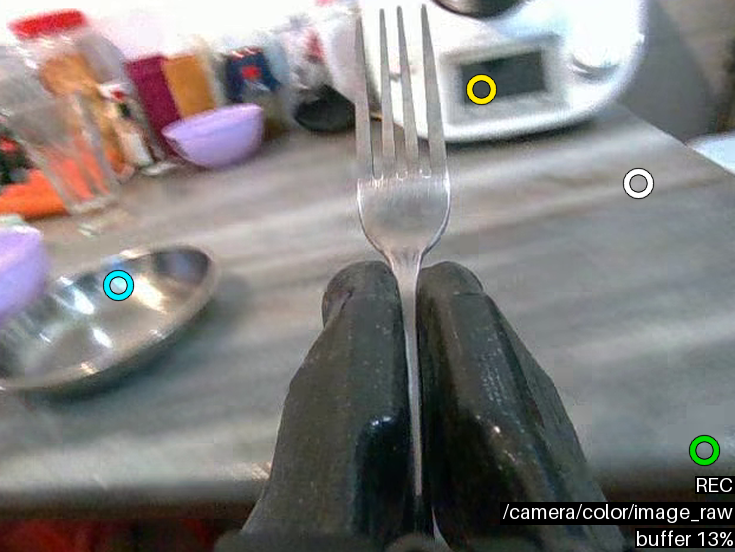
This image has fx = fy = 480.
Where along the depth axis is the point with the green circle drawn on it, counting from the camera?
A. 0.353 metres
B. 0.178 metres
B

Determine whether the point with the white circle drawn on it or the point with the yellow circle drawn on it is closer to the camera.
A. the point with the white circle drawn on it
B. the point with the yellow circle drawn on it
A

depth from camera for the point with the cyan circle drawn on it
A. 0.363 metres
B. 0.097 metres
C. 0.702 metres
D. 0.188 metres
A

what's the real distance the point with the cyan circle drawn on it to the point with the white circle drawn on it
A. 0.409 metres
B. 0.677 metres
A

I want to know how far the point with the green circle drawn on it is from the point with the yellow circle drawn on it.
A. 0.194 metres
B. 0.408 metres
B

